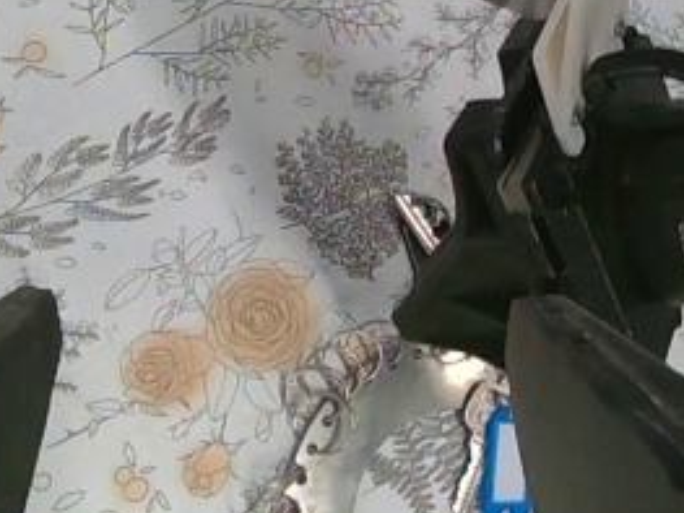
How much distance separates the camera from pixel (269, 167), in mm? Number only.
386
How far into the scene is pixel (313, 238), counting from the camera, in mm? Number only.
389
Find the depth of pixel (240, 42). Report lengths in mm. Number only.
388
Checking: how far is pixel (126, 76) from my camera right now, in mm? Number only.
370
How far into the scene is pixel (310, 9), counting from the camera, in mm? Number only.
400
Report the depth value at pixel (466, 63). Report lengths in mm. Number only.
423
